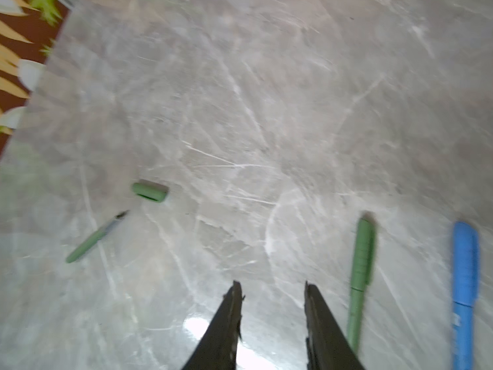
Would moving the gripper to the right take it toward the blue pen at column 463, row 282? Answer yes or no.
Yes.
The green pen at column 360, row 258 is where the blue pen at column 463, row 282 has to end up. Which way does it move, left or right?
Left.
